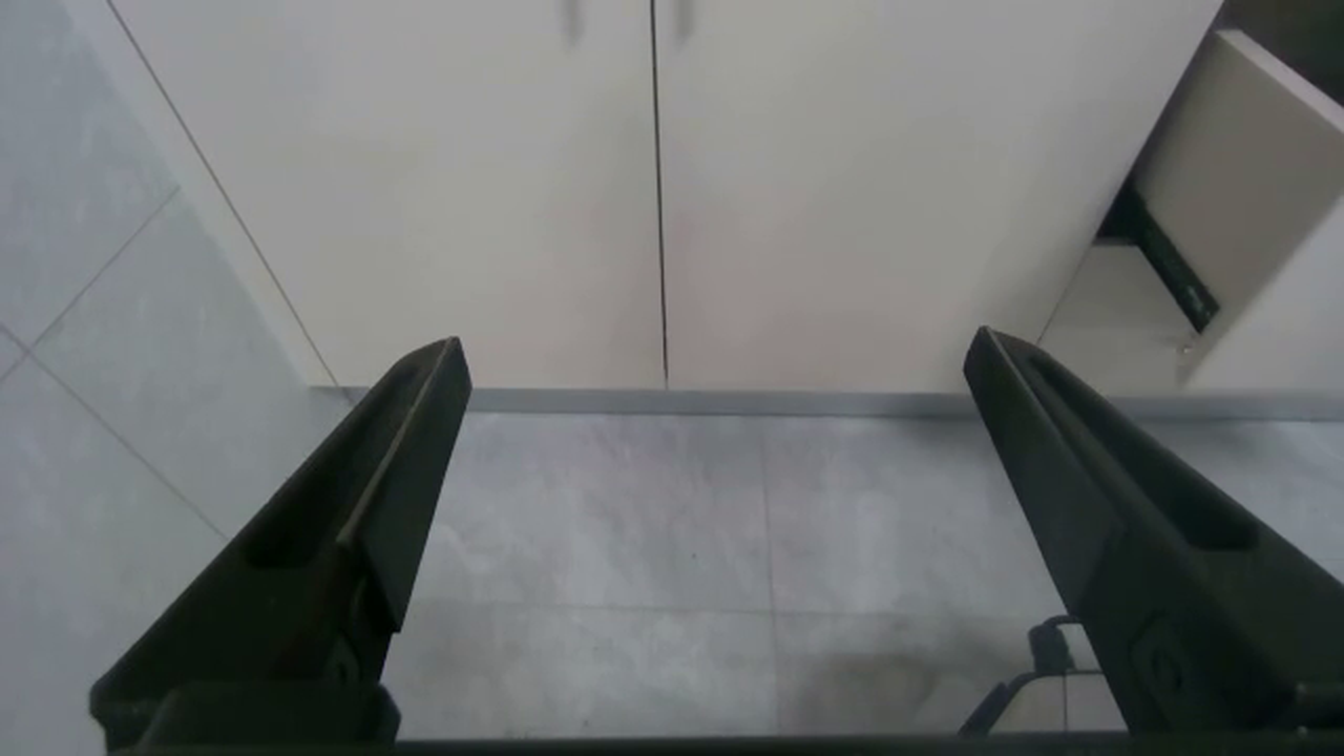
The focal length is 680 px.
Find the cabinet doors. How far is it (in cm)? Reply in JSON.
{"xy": [843, 171], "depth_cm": 61.1}
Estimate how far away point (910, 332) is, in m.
0.770
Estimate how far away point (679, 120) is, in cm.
57.6
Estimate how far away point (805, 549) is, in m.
0.842
